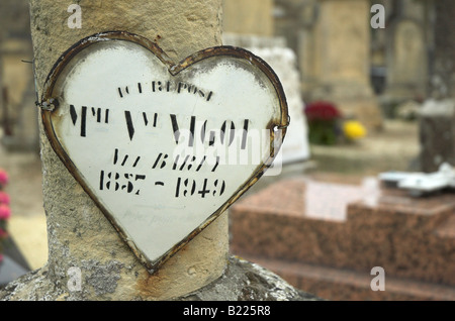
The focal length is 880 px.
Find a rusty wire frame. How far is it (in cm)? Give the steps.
Pixel: (173, 70)
Endpoints: (37, 104), (282, 140)
Apparent size = sqrt((282 - 37)^2 + (140 - 104)^2) = 248 px
Physical size: about 29.4 cm
Distance from the camera = focal length * physical size / apparent size = 880 * 29.4 / 248 = 104.3 cm
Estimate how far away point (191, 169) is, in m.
1.074
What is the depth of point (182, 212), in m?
1.085
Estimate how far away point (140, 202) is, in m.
1.073
